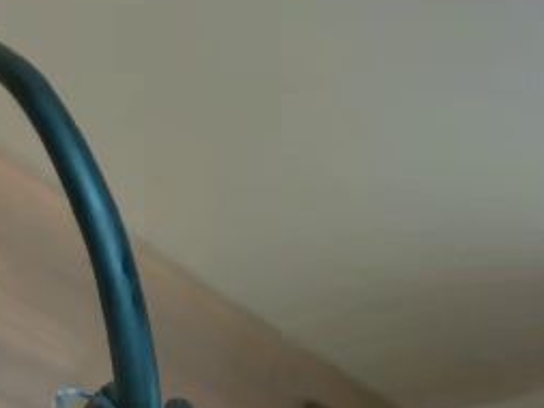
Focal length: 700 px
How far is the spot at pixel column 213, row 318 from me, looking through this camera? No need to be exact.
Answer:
80 cm
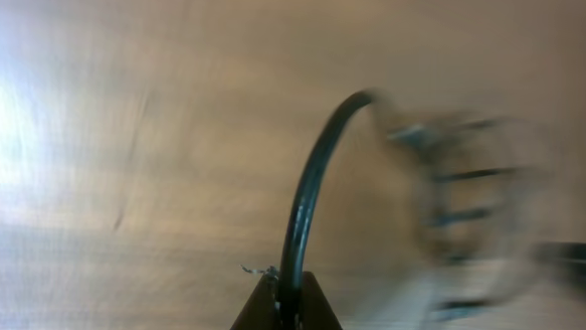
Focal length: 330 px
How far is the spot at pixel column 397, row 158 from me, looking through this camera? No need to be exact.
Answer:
31 cm
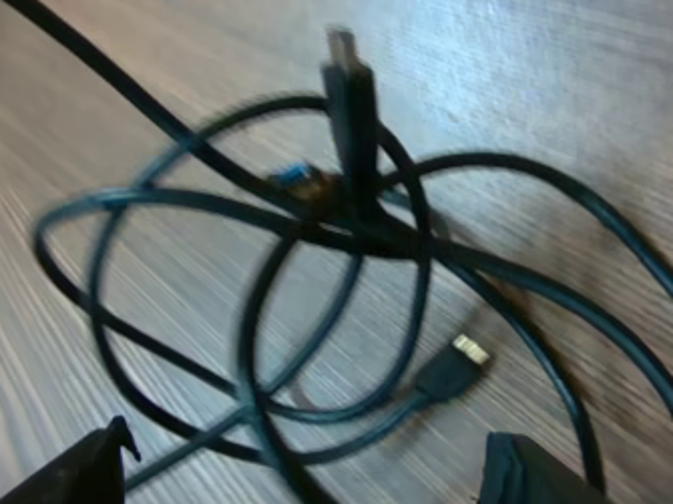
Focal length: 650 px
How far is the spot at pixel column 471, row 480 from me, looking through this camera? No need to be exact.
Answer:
23 cm
